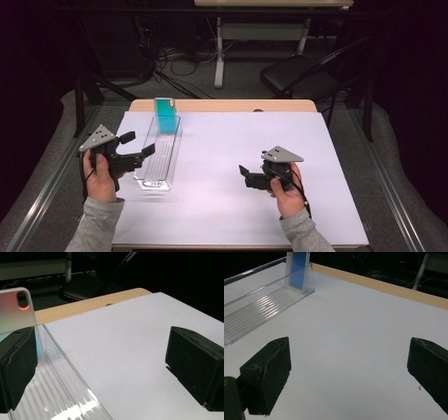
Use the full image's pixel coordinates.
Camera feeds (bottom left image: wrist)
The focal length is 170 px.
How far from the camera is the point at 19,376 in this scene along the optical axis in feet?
0.248

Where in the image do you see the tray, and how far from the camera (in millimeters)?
[62,398], 278 millimeters

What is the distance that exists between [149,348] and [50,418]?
0.898 ft

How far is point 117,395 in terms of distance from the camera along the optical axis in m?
0.307

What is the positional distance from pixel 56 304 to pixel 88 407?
155.9 cm

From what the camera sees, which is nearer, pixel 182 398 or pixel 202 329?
pixel 182 398

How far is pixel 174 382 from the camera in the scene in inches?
14.08

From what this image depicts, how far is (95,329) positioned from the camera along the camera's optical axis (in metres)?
0.445

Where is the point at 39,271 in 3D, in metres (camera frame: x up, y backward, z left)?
(0.631, -1.566, 0.704)

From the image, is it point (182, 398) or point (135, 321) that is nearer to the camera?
point (182, 398)

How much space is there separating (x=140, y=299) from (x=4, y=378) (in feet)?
1.974

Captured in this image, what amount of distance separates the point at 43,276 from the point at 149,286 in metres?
1.443

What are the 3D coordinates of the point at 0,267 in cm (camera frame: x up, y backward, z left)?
(58.3, -131.8, 94.1)

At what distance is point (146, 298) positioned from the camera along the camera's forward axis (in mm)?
647

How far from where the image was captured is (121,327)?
0.475 m

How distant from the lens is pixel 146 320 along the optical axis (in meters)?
0.529

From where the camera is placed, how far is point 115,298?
2.100ft

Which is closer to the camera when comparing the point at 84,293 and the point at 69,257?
the point at 84,293
